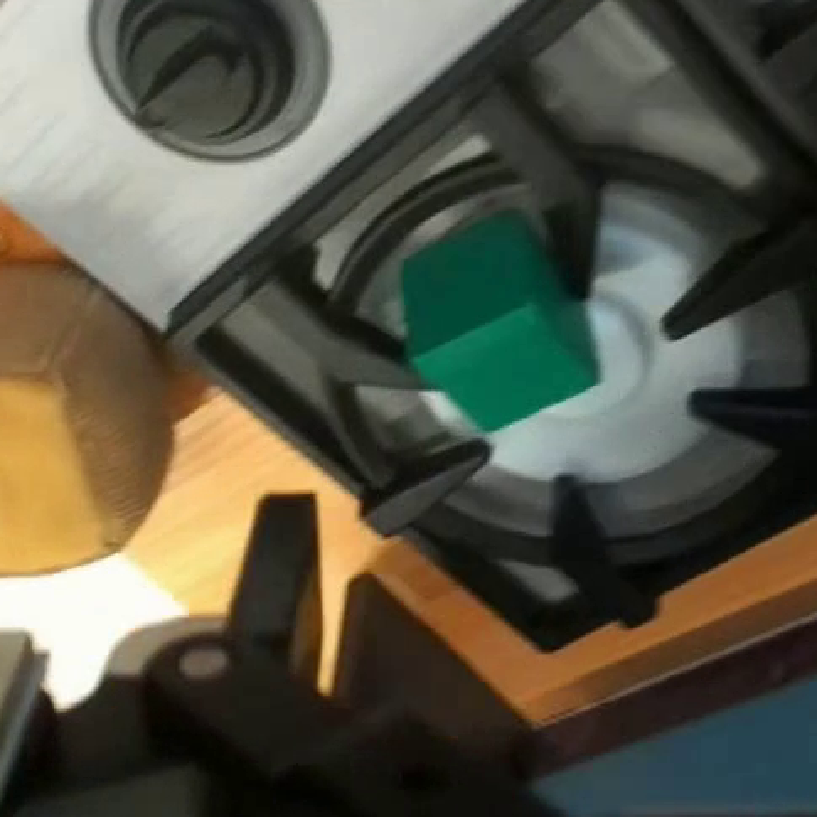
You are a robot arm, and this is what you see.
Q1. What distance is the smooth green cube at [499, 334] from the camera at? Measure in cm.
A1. 24.1

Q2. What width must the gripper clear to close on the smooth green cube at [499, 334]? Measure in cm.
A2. 3.4

